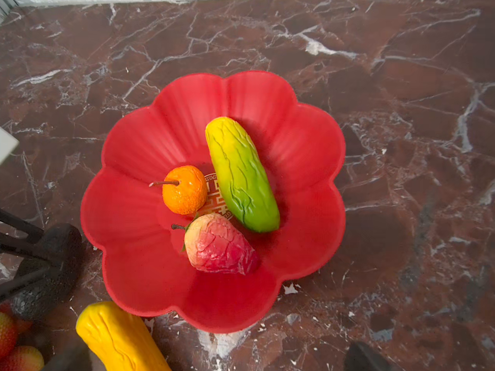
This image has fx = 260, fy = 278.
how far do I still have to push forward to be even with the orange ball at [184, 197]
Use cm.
17.5 cm

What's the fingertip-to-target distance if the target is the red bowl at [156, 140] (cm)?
25.8 cm

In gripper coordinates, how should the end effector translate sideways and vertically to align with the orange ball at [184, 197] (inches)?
left by 1.1 in; down by 1.0 in

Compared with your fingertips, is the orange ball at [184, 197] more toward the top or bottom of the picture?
top

